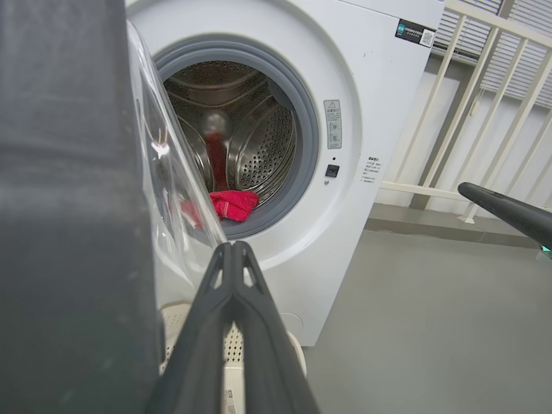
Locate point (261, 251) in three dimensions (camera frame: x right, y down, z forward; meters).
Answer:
(-0.030, 0.085, 0.546)

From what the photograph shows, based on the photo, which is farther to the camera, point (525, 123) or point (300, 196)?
point (525, 123)

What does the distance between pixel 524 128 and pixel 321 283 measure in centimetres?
135.4

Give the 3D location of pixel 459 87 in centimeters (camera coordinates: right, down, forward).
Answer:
(73.6, -48.2, 120.4)

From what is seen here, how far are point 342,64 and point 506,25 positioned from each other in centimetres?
97.2

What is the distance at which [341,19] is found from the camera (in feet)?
1.269

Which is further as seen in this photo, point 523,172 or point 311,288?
point 523,172

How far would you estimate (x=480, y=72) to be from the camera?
3.792 feet

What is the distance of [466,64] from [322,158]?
100.4 centimetres

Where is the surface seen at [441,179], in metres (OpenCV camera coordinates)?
(0.771, -0.132, 1.420)

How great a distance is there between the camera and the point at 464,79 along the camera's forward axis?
118.5cm

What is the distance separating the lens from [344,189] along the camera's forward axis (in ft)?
1.700

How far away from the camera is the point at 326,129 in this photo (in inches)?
18.40

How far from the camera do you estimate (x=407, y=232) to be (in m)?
1.459

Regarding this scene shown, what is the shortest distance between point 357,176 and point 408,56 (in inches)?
7.57

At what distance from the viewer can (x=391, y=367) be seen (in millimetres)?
733

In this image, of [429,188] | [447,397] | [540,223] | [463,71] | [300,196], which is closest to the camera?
[540,223]

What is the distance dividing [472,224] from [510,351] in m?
0.806

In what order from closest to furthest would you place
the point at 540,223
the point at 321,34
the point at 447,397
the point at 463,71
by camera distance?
the point at 540,223 < the point at 321,34 < the point at 447,397 < the point at 463,71

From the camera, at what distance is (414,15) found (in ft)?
1.336

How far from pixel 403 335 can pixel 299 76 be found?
0.765 meters

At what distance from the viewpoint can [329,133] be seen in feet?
1.550

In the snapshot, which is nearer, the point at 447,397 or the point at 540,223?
the point at 540,223
